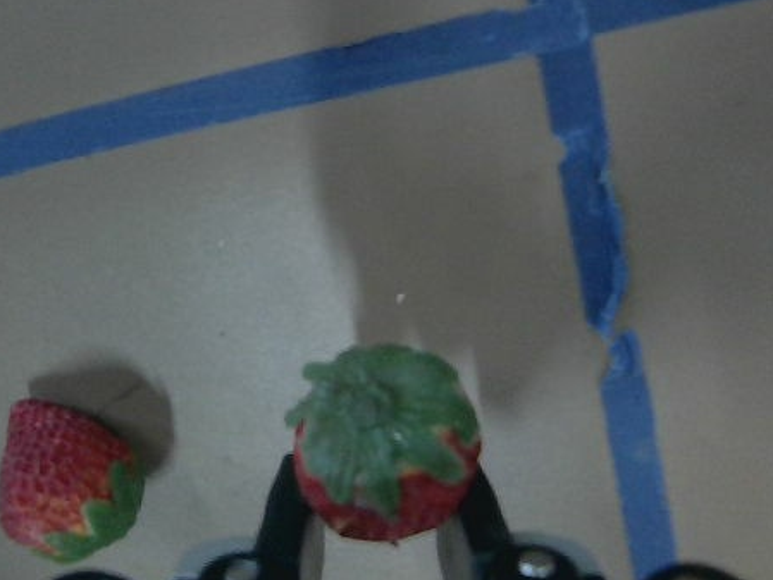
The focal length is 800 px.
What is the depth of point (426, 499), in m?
0.13
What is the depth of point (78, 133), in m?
0.17
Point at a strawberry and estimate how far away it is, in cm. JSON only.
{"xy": [384, 446], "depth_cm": 13.3}
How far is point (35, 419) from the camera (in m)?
0.18
